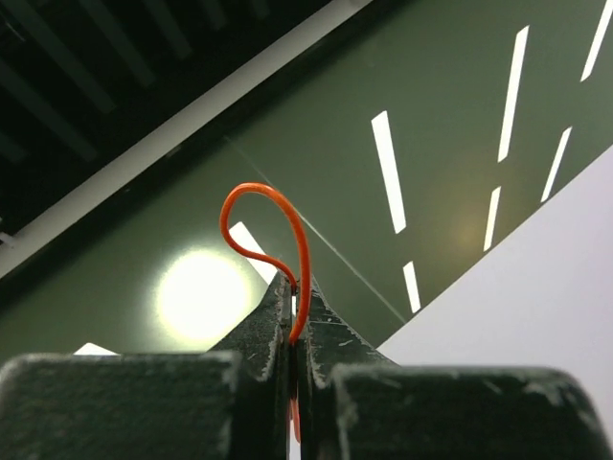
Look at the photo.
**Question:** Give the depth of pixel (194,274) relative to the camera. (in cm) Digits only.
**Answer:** 119.2

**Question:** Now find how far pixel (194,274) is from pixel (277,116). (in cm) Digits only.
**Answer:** 61.3

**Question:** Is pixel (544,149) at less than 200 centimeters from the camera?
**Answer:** Yes.

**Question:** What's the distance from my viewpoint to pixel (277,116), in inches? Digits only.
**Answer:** 56.2

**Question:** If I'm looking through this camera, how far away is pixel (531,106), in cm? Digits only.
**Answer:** 120.2

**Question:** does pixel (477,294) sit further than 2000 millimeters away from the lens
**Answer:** No.

